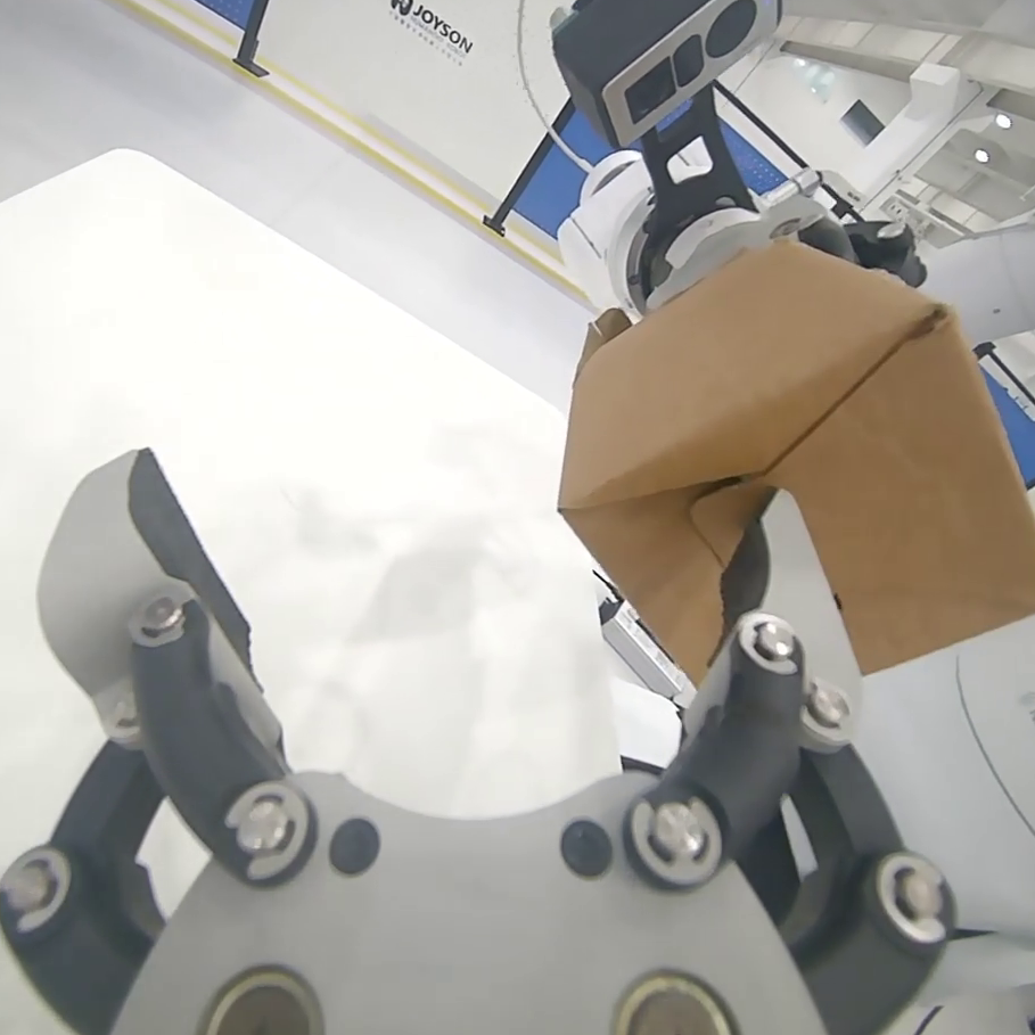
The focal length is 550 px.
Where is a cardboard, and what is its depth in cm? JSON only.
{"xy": [805, 372], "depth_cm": 9.7}
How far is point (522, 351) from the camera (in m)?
2.256
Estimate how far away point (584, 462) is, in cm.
12.7
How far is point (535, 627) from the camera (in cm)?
45.7
